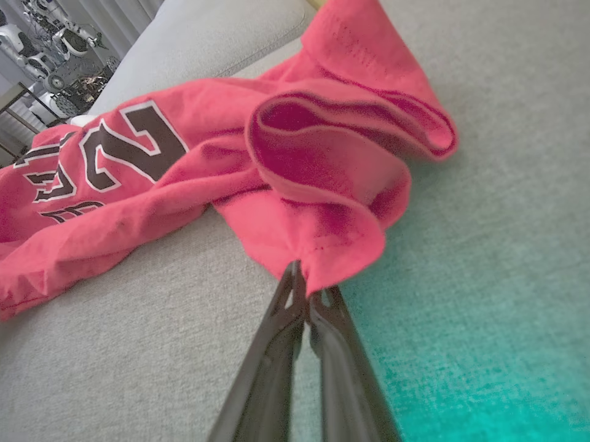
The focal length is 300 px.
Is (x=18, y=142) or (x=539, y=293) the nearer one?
(x=539, y=293)

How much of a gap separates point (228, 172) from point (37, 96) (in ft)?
12.371

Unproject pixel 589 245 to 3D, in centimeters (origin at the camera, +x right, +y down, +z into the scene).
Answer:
(8.5, 0.7, 8.2)

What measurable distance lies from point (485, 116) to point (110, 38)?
3936mm

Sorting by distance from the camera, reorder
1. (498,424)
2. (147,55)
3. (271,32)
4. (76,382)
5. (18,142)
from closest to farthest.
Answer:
(498,424) → (76,382) → (271,32) → (147,55) → (18,142)

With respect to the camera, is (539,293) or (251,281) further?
(251,281)

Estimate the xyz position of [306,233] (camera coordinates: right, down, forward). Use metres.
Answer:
(0.004, 0.004, 0.105)

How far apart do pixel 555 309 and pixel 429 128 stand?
7.3 cm

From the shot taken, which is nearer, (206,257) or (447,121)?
(447,121)

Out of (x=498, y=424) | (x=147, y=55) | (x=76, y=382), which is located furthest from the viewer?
(x=147, y=55)

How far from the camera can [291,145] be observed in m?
0.099

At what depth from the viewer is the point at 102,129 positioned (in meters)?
0.176

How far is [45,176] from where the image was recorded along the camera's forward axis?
216 millimetres

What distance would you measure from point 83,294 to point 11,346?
0.059 meters

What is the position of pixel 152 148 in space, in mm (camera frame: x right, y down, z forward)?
(-78, -39, 170)

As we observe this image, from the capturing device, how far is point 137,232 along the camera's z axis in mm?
154

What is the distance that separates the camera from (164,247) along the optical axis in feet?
0.528

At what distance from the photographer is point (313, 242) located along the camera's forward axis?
0.102 m

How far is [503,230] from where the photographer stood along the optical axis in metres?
0.095

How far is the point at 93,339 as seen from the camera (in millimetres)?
145

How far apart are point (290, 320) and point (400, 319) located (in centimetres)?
3.8

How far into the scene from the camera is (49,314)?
173 mm

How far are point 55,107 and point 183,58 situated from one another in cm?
321.9
